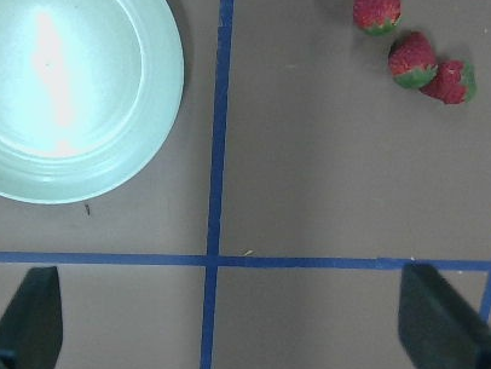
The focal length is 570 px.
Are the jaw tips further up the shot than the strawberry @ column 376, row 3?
no
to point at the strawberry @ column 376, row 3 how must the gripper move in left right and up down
4 inches to the right, 3 inches up
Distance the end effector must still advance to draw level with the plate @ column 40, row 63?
10 inches
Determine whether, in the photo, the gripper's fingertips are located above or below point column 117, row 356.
above
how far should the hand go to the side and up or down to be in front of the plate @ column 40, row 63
5 inches to the left, 2 inches up
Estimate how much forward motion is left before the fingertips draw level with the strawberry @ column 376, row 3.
9 inches
